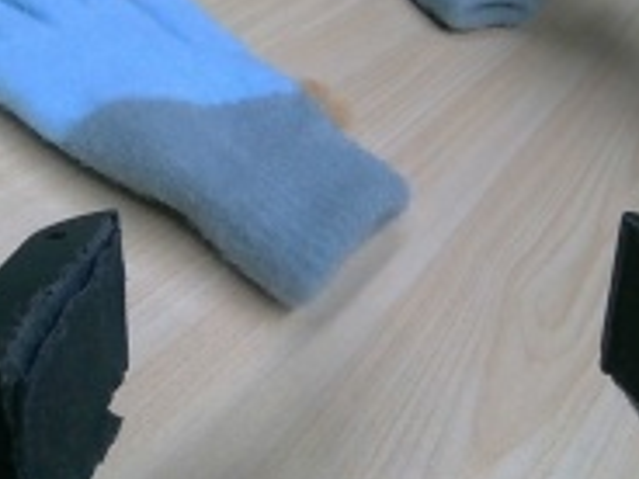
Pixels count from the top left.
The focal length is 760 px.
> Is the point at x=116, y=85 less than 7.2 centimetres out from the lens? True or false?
false
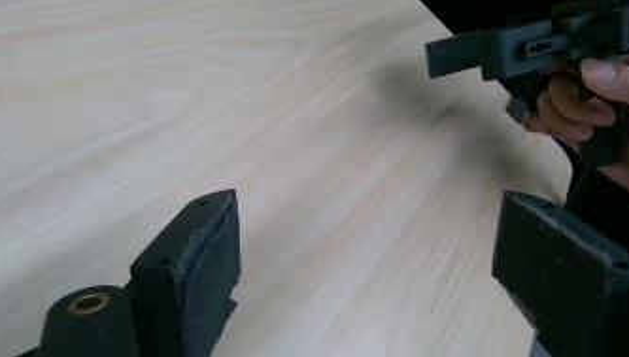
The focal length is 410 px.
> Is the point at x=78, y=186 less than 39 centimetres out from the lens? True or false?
true
